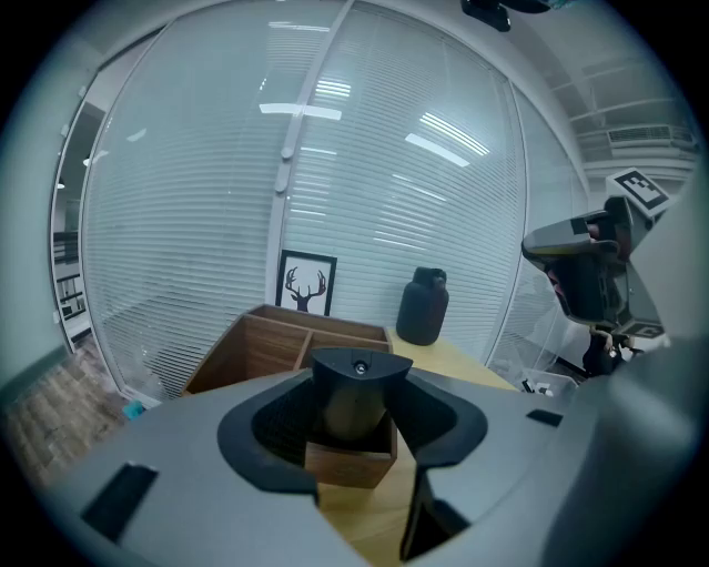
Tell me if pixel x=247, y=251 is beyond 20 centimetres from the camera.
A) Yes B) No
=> A) Yes
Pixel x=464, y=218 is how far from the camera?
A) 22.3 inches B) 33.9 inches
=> A) 22.3 inches
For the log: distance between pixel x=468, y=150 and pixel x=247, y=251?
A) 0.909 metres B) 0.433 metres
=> A) 0.909 metres
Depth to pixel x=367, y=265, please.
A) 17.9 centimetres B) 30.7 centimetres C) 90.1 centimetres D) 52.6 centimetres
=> D) 52.6 centimetres
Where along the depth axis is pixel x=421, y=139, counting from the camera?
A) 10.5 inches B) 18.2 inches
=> B) 18.2 inches
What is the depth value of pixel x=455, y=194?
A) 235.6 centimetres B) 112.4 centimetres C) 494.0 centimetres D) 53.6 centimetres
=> D) 53.6 centimetres
